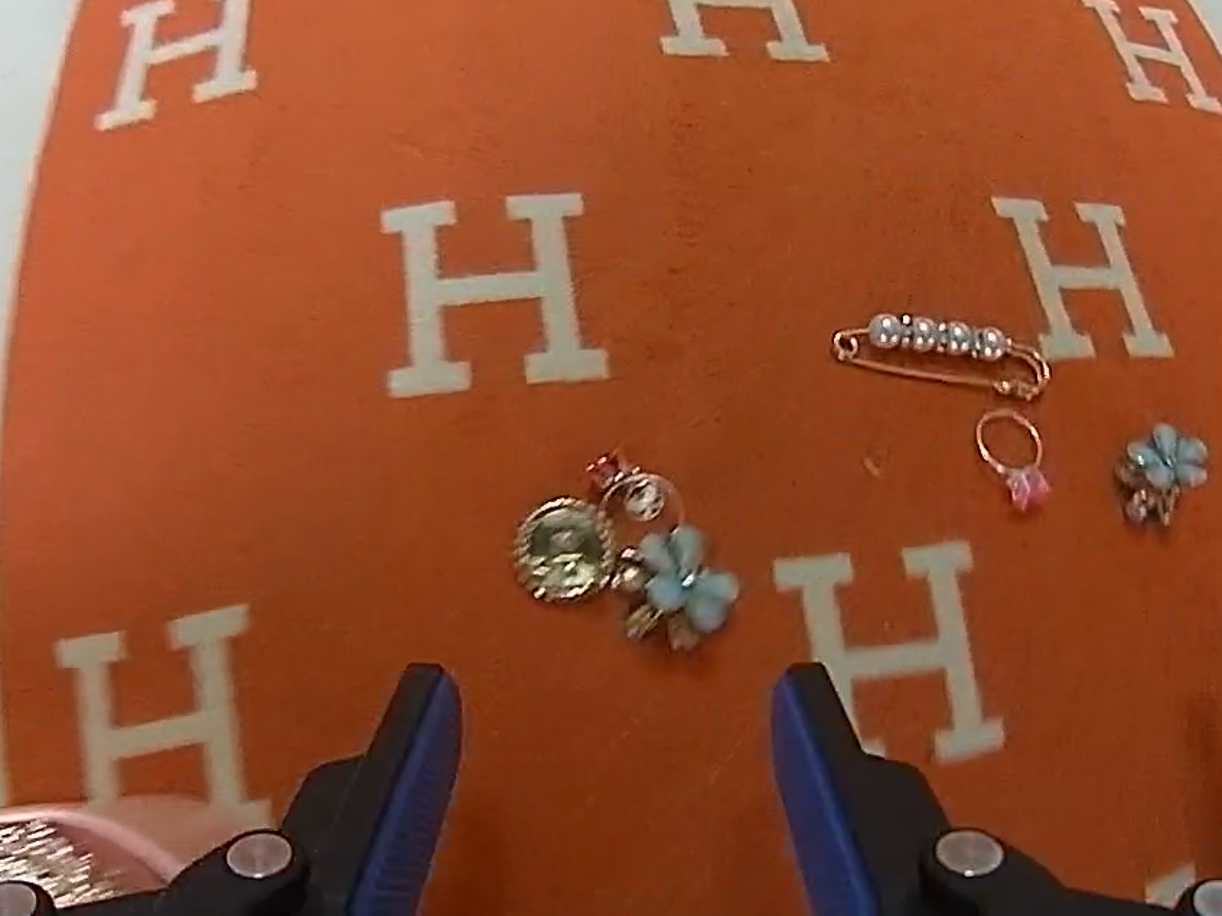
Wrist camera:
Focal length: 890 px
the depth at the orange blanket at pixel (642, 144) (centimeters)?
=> 20 cm.
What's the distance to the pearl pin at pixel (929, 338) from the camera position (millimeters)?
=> 188 mm.
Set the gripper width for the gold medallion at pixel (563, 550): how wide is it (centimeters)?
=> 2 cm.
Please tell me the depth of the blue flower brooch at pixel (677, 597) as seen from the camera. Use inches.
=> 7 in.
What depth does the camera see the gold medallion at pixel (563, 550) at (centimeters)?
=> 17 cm.
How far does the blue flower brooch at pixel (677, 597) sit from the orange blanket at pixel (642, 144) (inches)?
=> 4 in.
